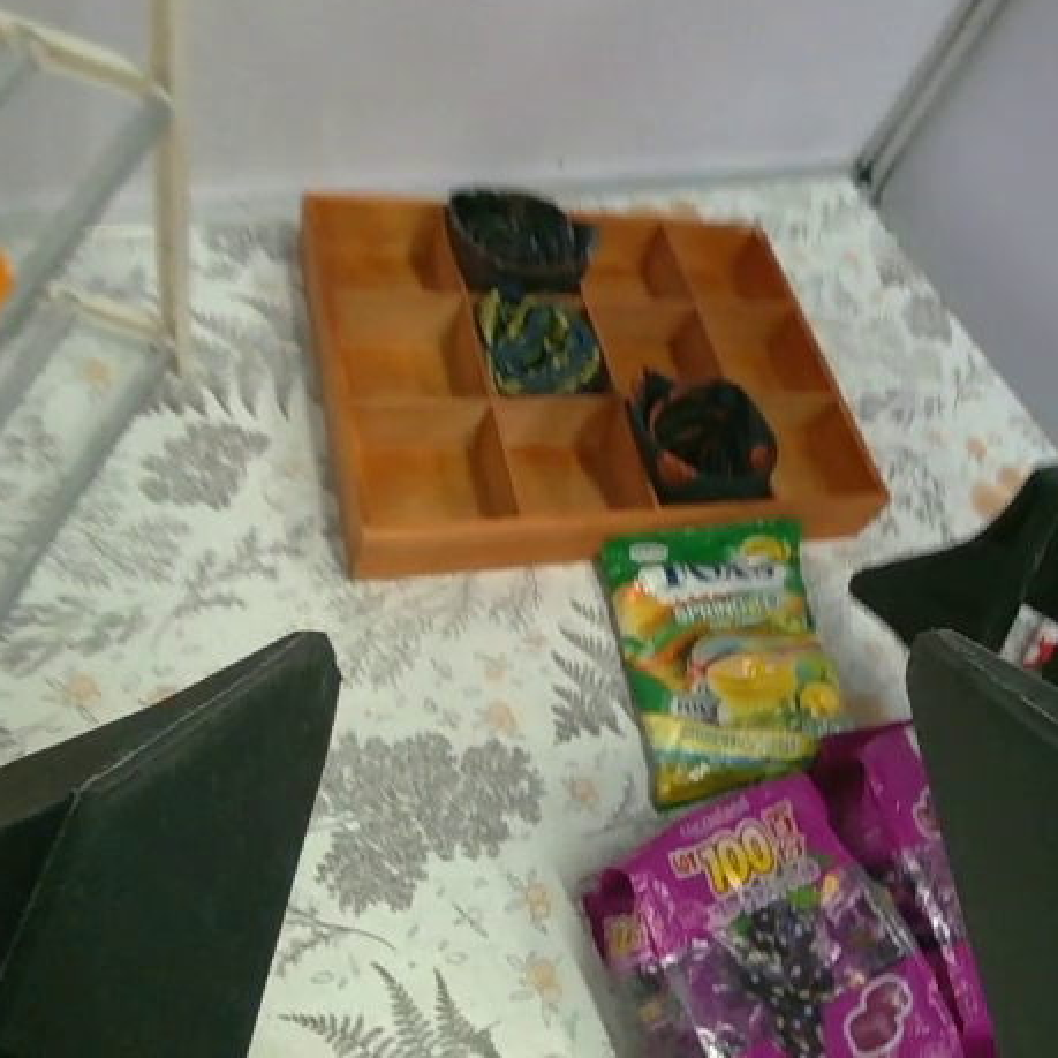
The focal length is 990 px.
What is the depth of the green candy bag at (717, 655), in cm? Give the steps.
True size ≈ 11.7 cm
Endpoints: (627, 676), (814, 634)
Size in pixels = √((814 − 627)² + (676 − 634)²) = 192 px
Distance = focal length × true size / size in pixels = 990 × 11.7 / 192 = 60.3 cm
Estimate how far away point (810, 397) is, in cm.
69.4
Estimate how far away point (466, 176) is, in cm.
76.5
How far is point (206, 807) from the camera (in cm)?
10.3
